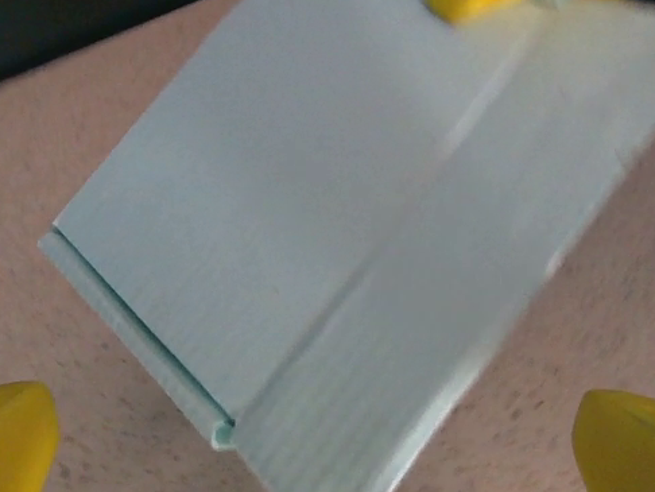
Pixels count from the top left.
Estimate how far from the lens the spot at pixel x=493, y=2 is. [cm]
14.4 cm.

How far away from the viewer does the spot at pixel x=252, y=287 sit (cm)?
13.9 cm.

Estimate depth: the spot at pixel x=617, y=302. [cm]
28.2 cm.

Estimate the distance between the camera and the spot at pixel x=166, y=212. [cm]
15.7 cm.

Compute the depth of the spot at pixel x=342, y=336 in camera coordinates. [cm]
12.7 cm.

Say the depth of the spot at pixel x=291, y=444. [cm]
12.3 cm.

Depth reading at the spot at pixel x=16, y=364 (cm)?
26.4 cm.

